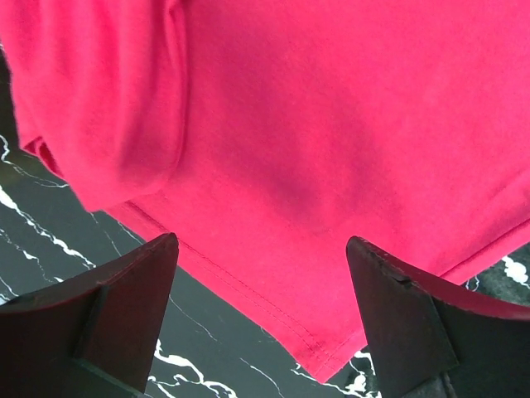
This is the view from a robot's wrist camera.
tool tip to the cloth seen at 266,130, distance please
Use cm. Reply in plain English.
The distance from the fingertips to the cloth seen at 266,130 is 5.7 cm.
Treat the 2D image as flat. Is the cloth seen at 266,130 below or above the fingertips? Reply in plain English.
In the 2D image, the cloth seen at 266,130 is above the fingertips.
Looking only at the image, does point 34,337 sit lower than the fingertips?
Yes.
